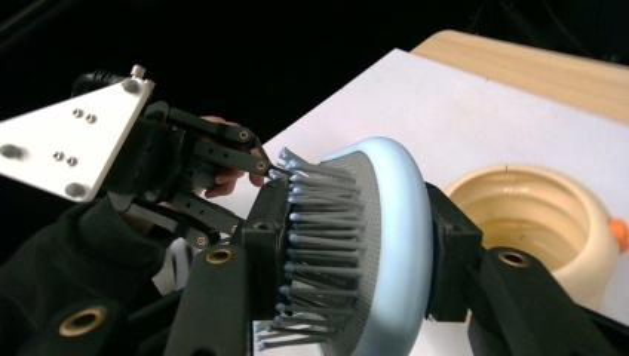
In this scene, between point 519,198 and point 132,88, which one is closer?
point 132,88

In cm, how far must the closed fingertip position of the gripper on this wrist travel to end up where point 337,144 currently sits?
37.0

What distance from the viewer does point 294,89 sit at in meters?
1.163

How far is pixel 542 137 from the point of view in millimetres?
333

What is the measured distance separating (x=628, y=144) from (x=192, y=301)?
15.25 inches

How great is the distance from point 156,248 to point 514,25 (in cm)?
148.8

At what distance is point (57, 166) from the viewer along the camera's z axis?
0.141 m

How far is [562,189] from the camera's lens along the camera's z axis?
0.660 ft

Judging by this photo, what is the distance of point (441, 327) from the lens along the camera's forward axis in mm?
262

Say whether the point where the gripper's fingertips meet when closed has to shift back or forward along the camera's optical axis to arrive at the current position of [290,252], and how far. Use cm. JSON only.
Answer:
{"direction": "back", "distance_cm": 2.8}

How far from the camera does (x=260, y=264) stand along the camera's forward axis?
75mm

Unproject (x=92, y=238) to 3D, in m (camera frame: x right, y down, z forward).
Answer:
(-0.180, 0.049, 0.260)

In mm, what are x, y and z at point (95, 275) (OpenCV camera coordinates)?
(-180, 80, 263)

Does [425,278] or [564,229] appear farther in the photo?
[564,229]

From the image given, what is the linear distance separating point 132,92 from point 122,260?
18.5cm

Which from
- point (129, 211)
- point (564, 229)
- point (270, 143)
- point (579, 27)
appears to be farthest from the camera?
point (579, 27)

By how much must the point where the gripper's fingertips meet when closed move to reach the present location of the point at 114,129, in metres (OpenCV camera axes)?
(-0.096, -0.028, 0.028)

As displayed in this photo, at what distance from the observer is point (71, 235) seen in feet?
0.855

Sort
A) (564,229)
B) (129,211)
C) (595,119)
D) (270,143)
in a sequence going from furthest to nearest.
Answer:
1. (270,143)
2. (595,119)
3. (564,229)
4. (129,211)

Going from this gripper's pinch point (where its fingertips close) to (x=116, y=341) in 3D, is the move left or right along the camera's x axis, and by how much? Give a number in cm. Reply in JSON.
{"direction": "left", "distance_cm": 4.1}

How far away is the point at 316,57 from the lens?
114.7cm

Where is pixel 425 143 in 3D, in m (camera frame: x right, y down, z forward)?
(0.138, -0.043, 0.401)

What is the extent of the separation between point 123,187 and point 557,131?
388 mm

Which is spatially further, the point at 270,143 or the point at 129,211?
the point at 270,143

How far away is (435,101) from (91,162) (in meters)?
0.413

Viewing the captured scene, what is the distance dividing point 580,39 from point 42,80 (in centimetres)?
171.4

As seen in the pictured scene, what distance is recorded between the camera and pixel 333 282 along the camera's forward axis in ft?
0.273
